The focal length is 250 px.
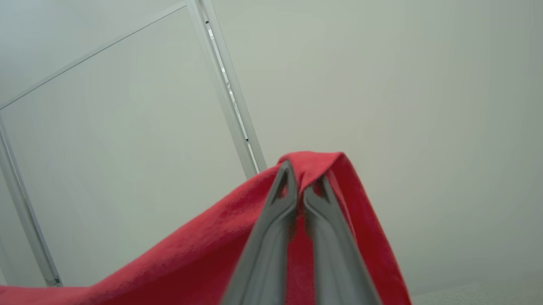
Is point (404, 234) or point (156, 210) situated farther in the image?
point (156, 210)

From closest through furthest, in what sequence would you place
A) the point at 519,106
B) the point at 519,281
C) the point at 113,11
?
the point at 519,281, the point at 519,106, the point at 113,11

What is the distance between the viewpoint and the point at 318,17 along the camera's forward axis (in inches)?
27.86

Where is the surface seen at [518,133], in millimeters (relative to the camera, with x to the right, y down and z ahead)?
(658, -50, 604)

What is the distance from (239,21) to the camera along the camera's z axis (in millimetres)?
768

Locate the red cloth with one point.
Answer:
[169, 280]

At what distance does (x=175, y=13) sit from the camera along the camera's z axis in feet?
2.563

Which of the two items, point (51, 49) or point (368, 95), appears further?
point (51, 49)

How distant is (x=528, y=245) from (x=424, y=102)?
0.490 metres

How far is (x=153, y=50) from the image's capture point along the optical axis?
81.0 cm

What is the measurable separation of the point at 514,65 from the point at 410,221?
50.2cm

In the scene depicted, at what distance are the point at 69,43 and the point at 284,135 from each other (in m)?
0.801

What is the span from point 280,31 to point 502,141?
2.261ft

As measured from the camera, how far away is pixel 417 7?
638 millimetres

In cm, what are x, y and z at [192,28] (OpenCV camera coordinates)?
(-23.9, -37.8, 77.4)

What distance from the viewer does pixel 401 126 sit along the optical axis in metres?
0.681

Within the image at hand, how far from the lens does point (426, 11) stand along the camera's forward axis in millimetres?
633

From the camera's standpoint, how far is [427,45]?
0.641 m
